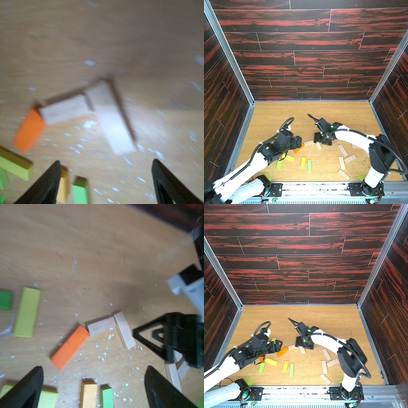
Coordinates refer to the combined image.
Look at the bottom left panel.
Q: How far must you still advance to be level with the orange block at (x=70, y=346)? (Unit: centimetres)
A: Projected onto the approach axis, the distance from the fingertips to the orange block at (x=70, y=346) comes to 11.5 cm.
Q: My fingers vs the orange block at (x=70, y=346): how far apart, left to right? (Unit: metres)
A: Compared with the fingertips, the orange block at (x=70, y=346) sits off to the side by 0.044 m left.
